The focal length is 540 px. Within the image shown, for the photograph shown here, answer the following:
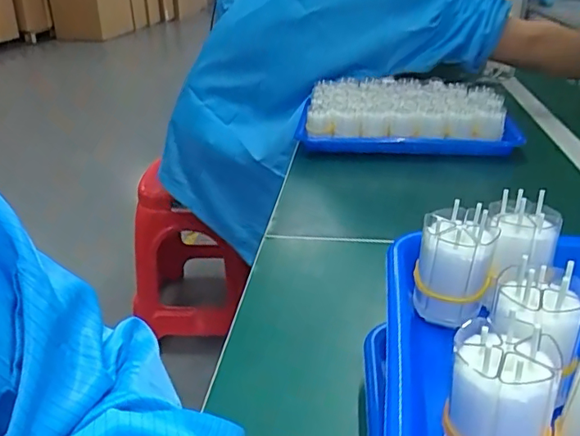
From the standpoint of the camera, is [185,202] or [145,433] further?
[185,202]

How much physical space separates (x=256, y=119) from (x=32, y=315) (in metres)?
0.965

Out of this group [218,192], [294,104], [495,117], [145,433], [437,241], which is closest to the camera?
[145,433]

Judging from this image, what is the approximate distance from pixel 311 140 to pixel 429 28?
11.85 inches

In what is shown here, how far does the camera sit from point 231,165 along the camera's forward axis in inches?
43.72

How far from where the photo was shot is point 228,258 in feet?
5.710

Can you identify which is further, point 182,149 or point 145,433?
point 182,149

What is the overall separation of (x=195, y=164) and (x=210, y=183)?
0.178 ft

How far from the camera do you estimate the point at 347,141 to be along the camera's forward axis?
0.783 meters

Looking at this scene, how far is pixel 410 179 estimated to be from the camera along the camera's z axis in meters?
0.803

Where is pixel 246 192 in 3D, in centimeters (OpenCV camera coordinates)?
(-8.9, -5.3, 111.3)

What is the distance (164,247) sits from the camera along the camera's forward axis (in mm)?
1859

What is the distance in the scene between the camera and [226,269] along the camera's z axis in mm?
1766

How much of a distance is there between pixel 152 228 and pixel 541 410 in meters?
1.317

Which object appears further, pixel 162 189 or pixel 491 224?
pixel 162 189

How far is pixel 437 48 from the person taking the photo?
971mm

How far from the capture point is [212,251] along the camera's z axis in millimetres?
1762

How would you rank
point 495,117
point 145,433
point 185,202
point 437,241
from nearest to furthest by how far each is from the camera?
1. point 145,433
2. point 437,241
3. point 495,117
4. point 185,202

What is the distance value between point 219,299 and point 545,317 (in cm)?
161.5

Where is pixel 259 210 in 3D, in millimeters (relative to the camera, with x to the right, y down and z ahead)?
(-64, -16, 1113)

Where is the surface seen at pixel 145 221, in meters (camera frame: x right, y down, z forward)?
(-0.389, 0.010, 1.446)

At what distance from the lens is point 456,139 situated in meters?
0.779

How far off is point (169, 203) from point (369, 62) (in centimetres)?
61.8
